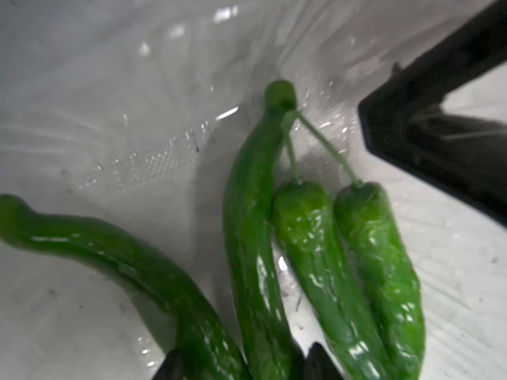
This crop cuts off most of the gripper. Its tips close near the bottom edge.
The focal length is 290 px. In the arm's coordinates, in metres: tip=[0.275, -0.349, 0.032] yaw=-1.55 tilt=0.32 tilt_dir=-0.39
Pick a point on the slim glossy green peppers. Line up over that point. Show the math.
Slim glossy green peppers: pixel (253, 257)
Spot straight below the gripper: (240, 360)
Error right in the image ≈ 0.004 m
Error up in the image ≈ 0.034 m
Image right, in the arm's axes = (cos(yaw), sin(yaw)) = (cos(-1.55), sin(-1.55)) = (0.021, -1.000)
Image up, in the arm's axes = (-sin(yaw), cos(yaw)) = (1.000, 0.021)
Move = error right · image right + error up · image up = 0.004 · (0.021, -1.000) + 0.034 · (1.000, 0.021) = (0.034, -0.003) m
Goal = tip + move = (0.275, -0.349) + (0.034, -0.003) = (0.309, -0.352) m
Length of the move = √(0.034² + (-0.003)²) = 0.034 m
Lined up before moving (within 0.02 m)? 0.034 ≥ 0.02, so no
